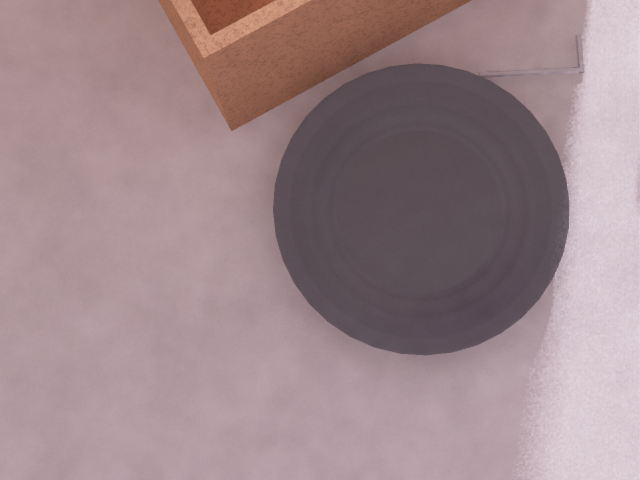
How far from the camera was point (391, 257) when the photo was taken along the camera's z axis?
797mm

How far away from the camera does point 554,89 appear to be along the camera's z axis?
0.817 metres

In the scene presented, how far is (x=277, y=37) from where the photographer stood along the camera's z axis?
0.681 m

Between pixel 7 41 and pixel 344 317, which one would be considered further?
pixel 7 41

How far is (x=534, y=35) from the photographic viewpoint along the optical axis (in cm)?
82.3

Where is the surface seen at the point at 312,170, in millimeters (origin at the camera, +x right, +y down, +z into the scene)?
(-5, -48, 798)

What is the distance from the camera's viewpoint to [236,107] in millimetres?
769

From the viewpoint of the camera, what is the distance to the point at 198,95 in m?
0.820

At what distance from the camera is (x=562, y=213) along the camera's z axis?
782 millimetres

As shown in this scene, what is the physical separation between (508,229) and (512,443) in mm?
145

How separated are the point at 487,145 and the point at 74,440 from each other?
348 mm

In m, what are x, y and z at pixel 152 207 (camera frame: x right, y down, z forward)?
(-0.117, -0.023, 0.809)

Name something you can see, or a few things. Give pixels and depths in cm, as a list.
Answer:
- plate [421,209]: 80.1 cm

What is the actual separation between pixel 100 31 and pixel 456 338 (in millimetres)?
333

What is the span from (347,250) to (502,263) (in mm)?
106

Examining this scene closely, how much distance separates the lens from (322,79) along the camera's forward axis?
0.815m
